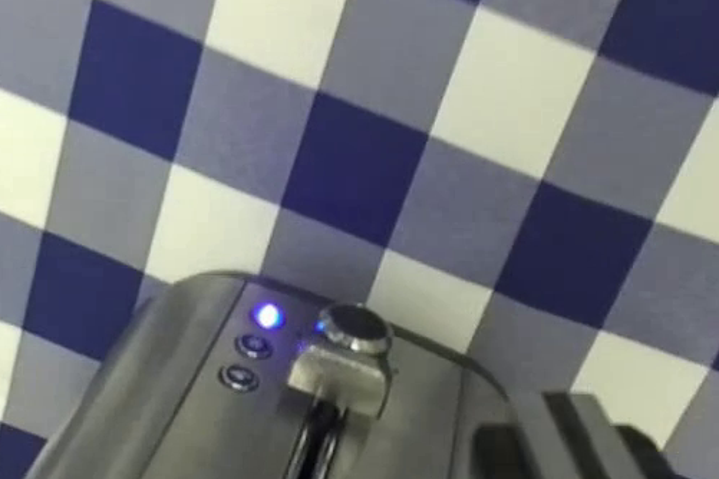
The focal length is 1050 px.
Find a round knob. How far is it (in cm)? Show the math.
Location: (353, 329)
Opposite edges: (320, 316), (390, 340)
Apparent size = √((390 − 320)² + (340 − 316)²) = 74 px
Physical size ≈ 2.5 cm
Distance = focal length × physical size / apparent size = 1050 × 2.5 / 74 = 35.5 cm
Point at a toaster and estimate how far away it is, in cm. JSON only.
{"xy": [277, 418], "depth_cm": 31.1}
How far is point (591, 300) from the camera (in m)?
0.38
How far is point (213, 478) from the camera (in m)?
0.29
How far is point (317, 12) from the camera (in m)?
0.35
